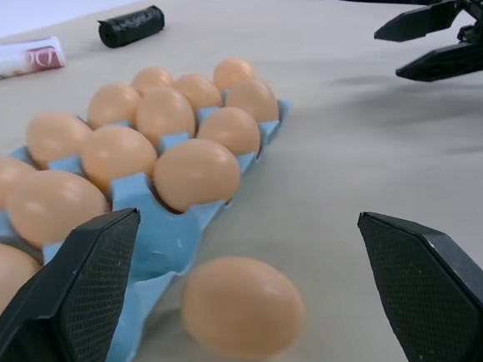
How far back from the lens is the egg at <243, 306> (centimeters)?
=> about 12.2 centimeters
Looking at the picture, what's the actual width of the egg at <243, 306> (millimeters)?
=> about 49 millimeters
